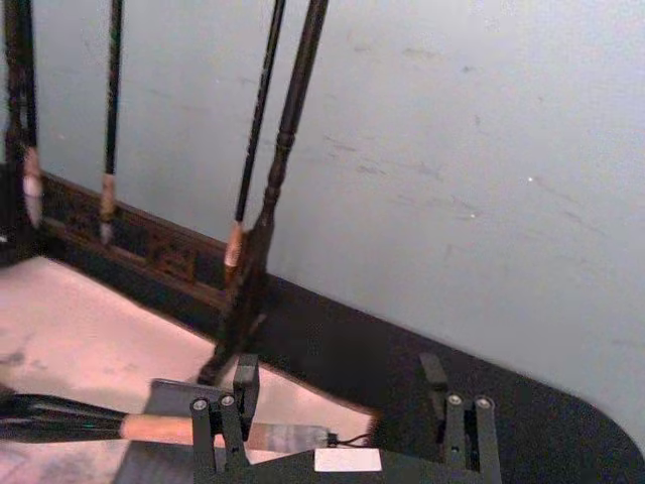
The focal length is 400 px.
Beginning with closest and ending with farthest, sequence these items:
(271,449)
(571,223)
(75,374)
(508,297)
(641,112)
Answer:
(271,449), (75,374), (641,112), (571,223), (508,297)

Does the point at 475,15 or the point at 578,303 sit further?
the point at 578,303

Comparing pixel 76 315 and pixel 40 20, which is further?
pixel 40 20

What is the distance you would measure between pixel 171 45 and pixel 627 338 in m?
0.590

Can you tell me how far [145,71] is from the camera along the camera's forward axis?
48.1cm

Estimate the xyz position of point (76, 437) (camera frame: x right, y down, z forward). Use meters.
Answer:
(-0.134, 0.107, 0.216)

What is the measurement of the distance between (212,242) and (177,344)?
0.349 ft

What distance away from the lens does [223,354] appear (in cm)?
31.8

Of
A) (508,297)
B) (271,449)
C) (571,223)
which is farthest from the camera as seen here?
(508,297)

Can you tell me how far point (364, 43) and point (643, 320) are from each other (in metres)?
0.392

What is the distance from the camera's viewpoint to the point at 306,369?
37.4cm

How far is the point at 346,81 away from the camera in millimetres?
408

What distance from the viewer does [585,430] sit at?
0.383 metres

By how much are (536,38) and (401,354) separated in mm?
326

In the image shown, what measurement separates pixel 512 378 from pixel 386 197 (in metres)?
0.240

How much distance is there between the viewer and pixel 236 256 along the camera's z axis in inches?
12.19

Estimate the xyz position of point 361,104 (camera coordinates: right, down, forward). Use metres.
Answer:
(0.043, -0.143, 0.411)

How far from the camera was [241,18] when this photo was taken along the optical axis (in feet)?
1.379

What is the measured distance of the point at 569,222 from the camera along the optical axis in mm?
385

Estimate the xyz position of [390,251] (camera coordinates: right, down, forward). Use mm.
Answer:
(80, 10, 455)

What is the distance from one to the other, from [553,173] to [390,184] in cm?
15.6

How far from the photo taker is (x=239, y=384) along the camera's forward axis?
14.6cm

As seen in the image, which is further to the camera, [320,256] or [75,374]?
[320,256]
